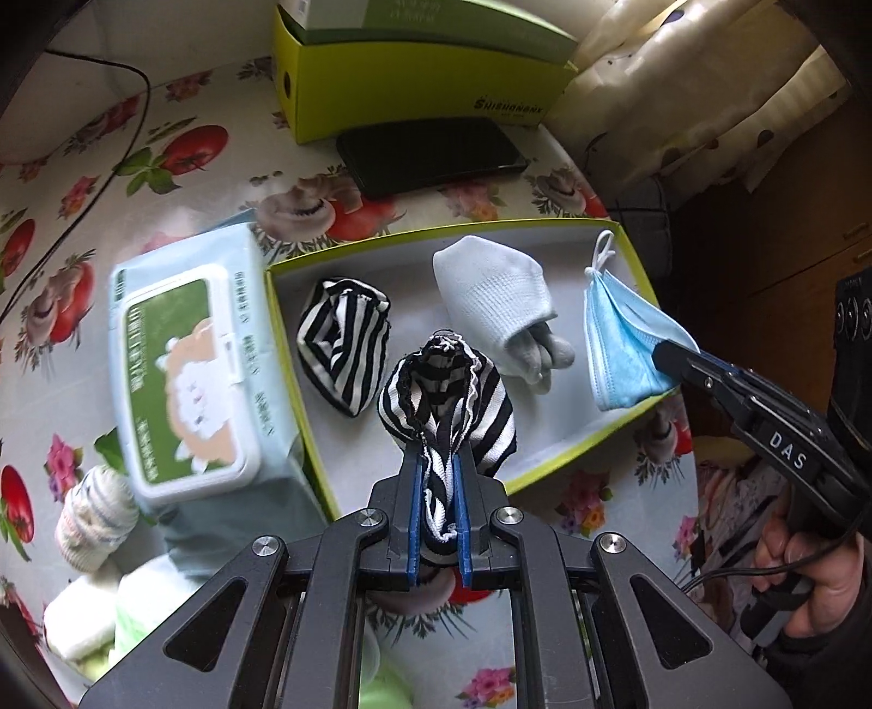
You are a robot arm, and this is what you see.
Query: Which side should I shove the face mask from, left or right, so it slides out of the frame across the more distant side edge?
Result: right
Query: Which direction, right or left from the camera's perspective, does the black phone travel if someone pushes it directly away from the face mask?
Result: left
